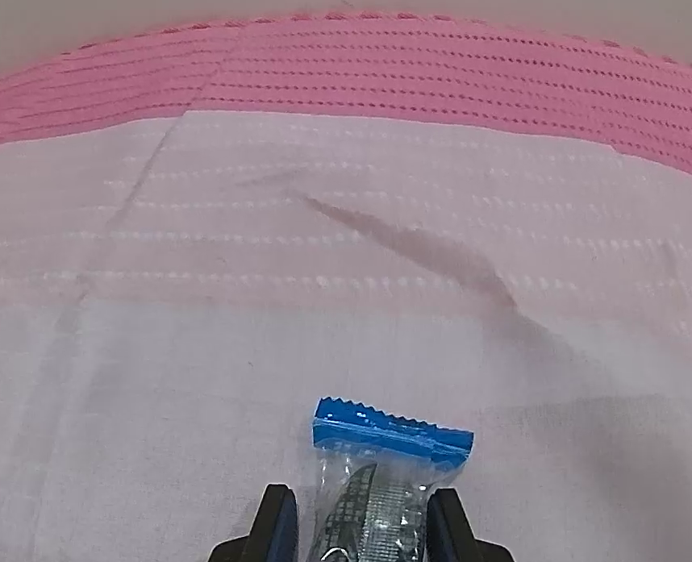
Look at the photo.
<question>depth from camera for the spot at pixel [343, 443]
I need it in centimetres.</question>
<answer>approx. 12.0 centimetres</answer>
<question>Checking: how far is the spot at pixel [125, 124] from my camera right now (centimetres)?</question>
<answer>approx. 25.3 centimetres</answer>
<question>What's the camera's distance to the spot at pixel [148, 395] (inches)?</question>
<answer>approx. 5.5 inches</answer>
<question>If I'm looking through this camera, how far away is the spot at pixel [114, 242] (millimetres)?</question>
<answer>approx. 187 millimetres</answer>
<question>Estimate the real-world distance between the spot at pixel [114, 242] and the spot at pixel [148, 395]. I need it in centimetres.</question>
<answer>approx. 7.7 centimetres</answer>
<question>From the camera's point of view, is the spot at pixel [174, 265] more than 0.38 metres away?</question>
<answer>no</answer>
